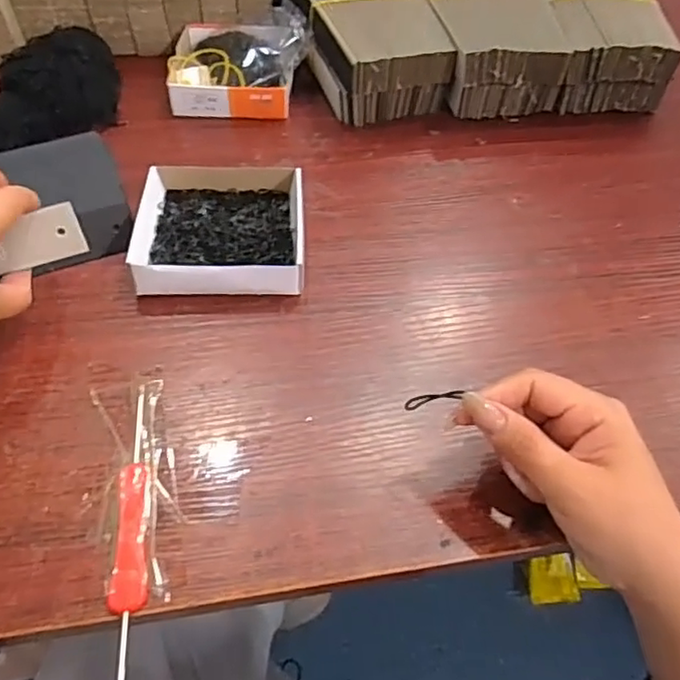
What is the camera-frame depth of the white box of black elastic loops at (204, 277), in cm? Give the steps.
Opposite edges: (131, 234), (304, 233)
Physical span parallel to the image plane ≈ 11.7 cm
Span in the image = sqrt((304 - 131)^2 + (234 - 233)^2) = 173 px
Focal length ≈ 600 px
Distance = focal length * physical span / span in the image = 600 * 11.7 / 173 = 40.6 cm
